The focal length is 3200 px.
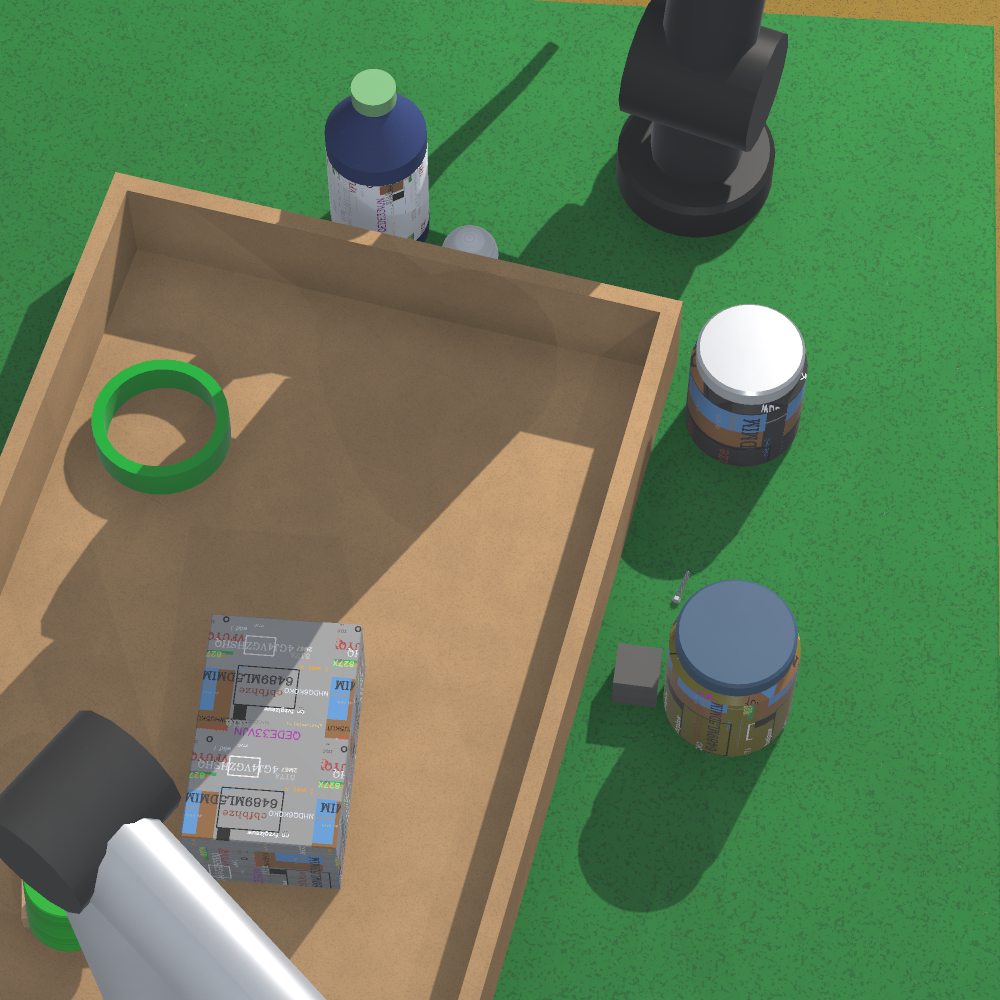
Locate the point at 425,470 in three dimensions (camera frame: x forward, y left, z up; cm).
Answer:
(215.9, 5.0, 2.0)

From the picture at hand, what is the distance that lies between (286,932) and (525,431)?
39.4 centimetres

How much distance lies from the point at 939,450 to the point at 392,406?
1.224 feet

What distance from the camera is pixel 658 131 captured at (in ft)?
7.258

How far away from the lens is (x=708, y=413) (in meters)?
2.118

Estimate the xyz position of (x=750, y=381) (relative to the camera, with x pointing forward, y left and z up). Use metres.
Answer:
(2.087, -0.163, 0.077)

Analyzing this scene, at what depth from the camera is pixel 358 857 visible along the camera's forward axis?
2.020 metres

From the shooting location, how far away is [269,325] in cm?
221.6

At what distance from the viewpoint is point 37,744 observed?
2058 mm

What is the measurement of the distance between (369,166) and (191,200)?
0.424ft

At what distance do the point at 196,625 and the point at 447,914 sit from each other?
0.263 meters

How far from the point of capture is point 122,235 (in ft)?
7.218

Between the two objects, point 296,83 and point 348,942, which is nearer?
point 348,942

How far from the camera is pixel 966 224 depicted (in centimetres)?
226.2

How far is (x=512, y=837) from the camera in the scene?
6.393 ft

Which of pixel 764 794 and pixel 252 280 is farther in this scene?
pixel 252 280

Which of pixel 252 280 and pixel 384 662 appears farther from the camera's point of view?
pixel 252 280
